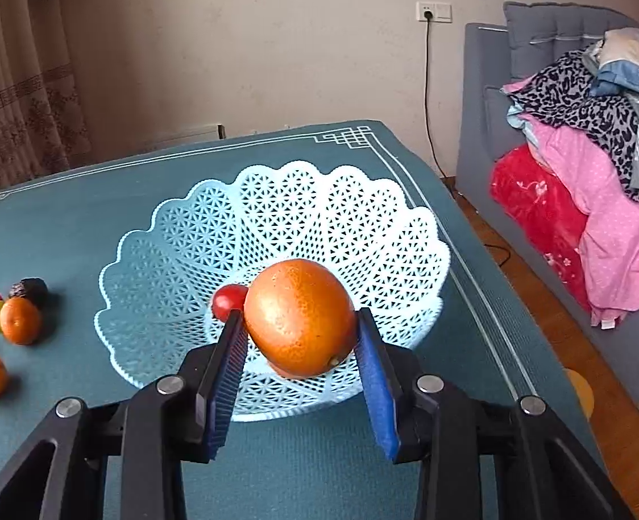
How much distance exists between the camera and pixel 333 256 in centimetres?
27.4

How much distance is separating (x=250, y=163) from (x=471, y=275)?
1.007ft

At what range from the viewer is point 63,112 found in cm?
102.7

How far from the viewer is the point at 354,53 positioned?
4.164ft

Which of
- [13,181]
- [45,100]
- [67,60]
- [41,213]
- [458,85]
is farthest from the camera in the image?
[458,85]

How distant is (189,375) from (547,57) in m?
1.745

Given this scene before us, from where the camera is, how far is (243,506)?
0.144 meters

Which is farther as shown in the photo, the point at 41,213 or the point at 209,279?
the point at 41,213

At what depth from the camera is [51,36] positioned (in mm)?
829

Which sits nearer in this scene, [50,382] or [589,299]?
[50,382]

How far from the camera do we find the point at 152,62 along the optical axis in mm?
1112

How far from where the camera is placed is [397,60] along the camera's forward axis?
4.320 feet

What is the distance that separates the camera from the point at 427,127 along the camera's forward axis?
1.548m

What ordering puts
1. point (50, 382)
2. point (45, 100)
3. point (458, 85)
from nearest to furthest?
point (50, 382), point (45, 100), point (458, 85)

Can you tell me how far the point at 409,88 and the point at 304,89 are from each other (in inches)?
19.03

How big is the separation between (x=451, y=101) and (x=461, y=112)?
0.264 ft

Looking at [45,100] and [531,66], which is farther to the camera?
[531,66]

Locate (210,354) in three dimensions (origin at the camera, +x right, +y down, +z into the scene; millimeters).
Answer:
(-30, 27, 93)

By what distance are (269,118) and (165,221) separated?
4.140 ft

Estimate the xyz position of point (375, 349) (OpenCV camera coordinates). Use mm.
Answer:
(16, 26, 97)

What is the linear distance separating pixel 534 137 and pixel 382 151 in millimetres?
1094

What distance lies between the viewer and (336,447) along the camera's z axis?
170mm

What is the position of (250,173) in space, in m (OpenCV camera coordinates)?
(-0.059, -0.073, 0.287)
